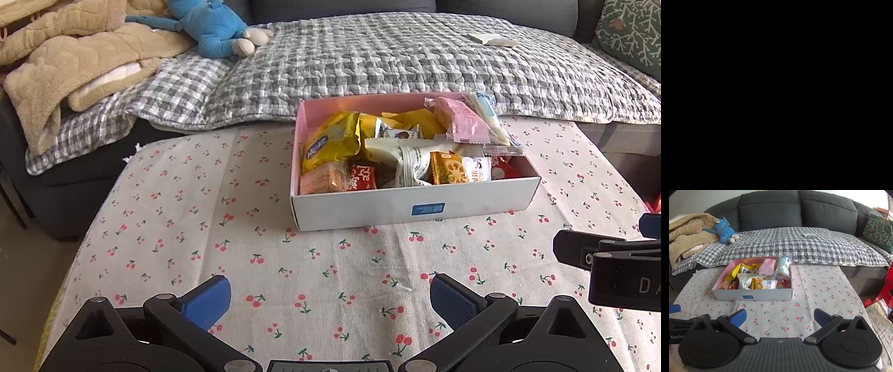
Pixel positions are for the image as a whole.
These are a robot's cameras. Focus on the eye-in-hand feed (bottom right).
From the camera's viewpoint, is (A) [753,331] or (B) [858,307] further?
(B) [858,307]

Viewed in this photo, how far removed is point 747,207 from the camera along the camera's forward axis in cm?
71.3

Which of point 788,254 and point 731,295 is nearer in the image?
point 731,295

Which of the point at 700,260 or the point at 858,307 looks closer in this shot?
the point at 858,307

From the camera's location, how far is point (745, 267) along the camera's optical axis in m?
0.352

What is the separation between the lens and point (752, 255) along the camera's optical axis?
449mm

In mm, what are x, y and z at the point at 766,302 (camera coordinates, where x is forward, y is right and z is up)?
(290, -38, -49)

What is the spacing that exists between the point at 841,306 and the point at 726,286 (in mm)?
350

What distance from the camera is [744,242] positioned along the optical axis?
1.801ft

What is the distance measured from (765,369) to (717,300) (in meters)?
0.344

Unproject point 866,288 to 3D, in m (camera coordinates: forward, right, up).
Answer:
(0.535, 0.601, -0.026)

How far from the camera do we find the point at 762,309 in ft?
0.895

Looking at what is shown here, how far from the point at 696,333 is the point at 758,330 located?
0.625 feet

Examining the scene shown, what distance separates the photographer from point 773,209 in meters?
0.714

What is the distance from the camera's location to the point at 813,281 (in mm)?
347

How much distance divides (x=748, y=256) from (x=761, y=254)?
6.1 cm

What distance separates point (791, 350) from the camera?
0.048 m
